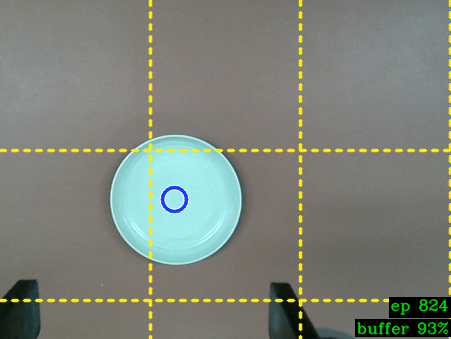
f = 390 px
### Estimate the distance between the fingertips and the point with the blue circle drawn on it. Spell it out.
forty-five centimetres

